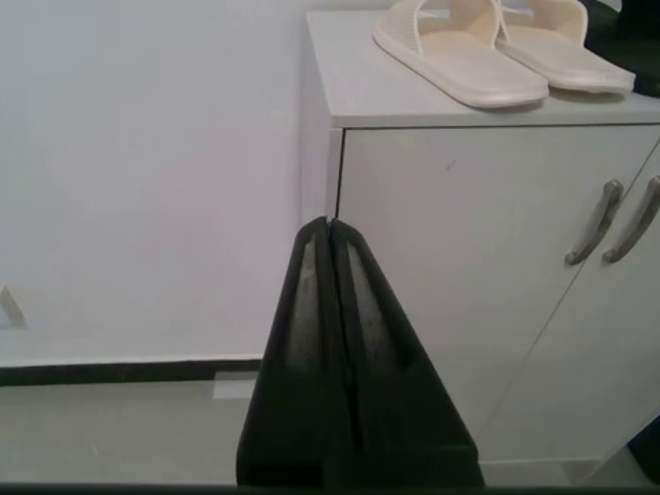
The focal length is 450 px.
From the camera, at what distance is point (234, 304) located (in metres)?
0.90

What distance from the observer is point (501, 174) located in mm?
411

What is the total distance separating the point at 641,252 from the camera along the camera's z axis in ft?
1.67

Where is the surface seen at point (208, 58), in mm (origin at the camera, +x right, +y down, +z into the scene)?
(-170, -261, 609)

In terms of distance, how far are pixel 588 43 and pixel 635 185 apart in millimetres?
147

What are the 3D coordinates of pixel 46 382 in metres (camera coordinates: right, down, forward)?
(-0.658, 0.312, 0.972)

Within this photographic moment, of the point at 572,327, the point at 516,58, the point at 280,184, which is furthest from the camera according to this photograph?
the point at 280,184

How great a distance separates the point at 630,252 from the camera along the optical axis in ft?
1.66

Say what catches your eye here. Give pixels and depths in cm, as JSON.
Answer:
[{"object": "cabinet", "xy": [475, 248], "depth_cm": 46.7}, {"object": "white slippers", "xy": [501, 49], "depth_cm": 44.5}]

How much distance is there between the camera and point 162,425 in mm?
963

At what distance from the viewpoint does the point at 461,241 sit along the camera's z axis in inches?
17.97

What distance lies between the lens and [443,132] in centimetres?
37.3

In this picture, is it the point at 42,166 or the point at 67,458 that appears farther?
the point at 67,458

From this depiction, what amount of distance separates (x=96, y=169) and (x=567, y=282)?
26.47 inches

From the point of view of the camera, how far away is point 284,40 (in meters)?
0.61

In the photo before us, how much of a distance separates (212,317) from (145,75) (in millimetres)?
498

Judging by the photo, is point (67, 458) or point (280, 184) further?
point (67, 458)

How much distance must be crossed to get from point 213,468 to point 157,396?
8.41 inches
